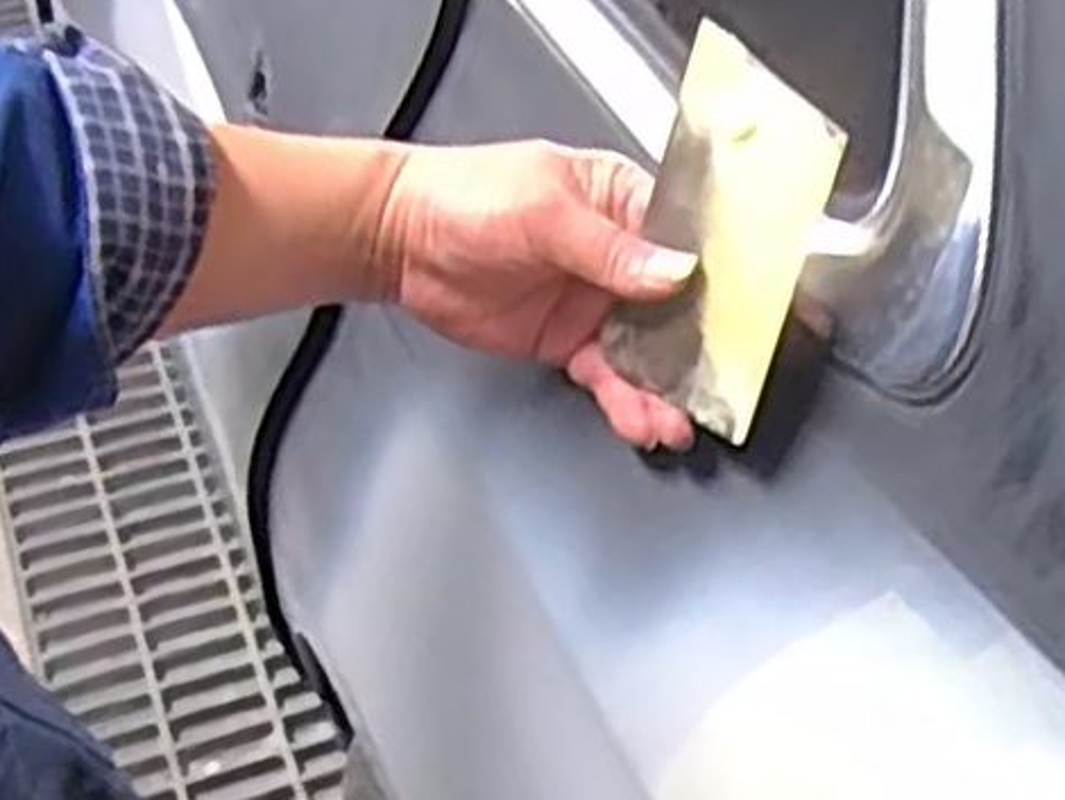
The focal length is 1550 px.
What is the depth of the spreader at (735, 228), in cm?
50.9
